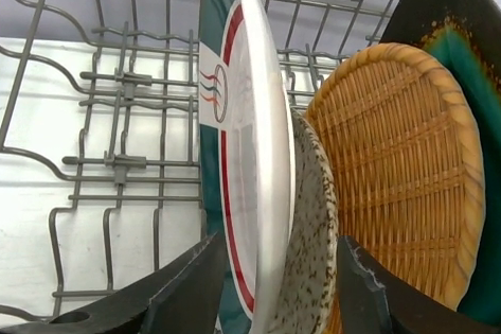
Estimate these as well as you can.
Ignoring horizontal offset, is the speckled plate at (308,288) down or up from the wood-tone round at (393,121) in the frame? down
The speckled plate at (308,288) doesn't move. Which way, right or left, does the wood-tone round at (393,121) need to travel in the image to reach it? left
